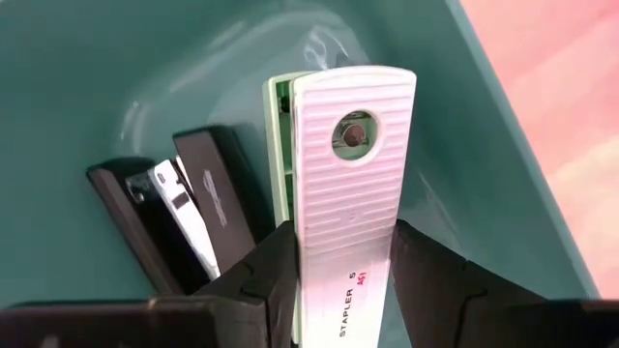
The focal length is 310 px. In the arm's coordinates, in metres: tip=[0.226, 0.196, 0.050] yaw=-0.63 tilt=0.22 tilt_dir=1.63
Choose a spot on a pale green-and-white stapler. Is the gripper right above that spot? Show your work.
Pale green-and-white stapler: pixel (348, 164)
Going straight down, the gripper lands at: (340, 231)
Gap right in the picture ≈ 0.003 m
Gap up in the picture ≈ 0.027 m
Picture right, in the arm's axes = (cos(yaw), sin(yaw)) = (cos(-0.63), sin(-0.63)) = (0.808, -0.589)
Picture up, in the arm's axes = (-sin(yaw), cos(yaw)) = (0.589, 0.808)
Move = gap right × picture right + gap up × picture up = 0.003 × (0.808, -0.589) + 0.027 × (0.589, 0.808) = (0.018, 0.020) m
New position = tip + move = (0.226, 0.196) + (0.018, 0.020) = (0.244, 0.216) m
Length of the move = √(0.018² + 0.020²) = 0.027 m
Lined up (within 0.02 m)? 0.027 ≥ 0.02, so no
